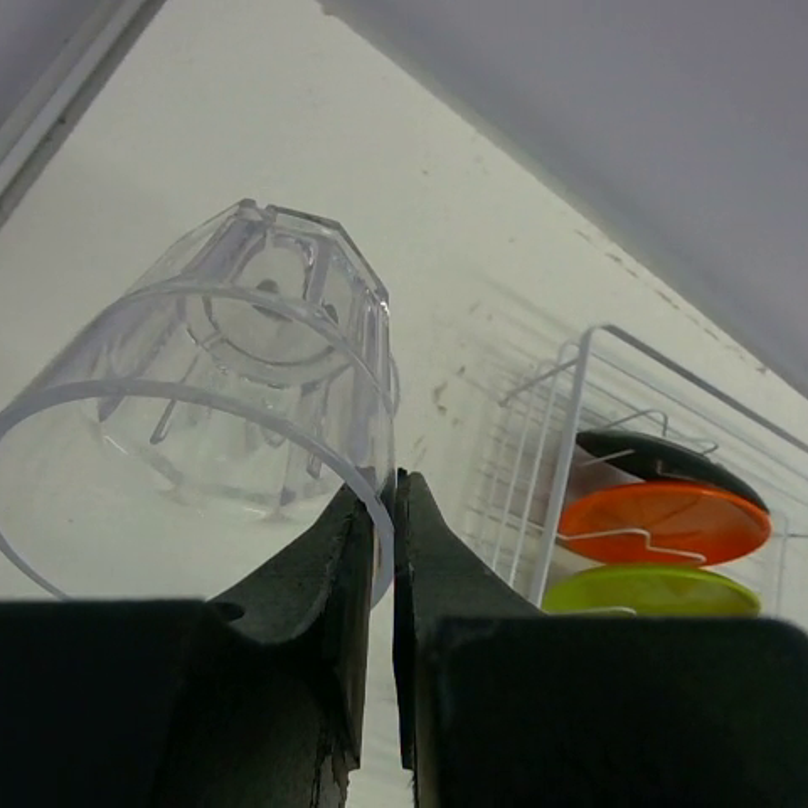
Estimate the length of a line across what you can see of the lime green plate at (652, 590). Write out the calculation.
True size: about 12.6 cm
Edge pixels: (549, 590), (748, 590)
Apparent size = 748 - 549 = 199 px
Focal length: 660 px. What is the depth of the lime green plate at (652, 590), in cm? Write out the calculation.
Distance from the camera = focal length * true size / apparent size = 660 * 12.6 / 199 = 41.8 cm
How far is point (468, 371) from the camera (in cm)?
51.5
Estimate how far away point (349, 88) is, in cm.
50.0
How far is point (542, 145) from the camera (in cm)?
57.1
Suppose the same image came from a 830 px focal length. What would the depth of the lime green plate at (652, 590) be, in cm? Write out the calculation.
Distance from the camera = focal length * true size / apparent size = 830 * 12.6 / 199 = 52.6 cm
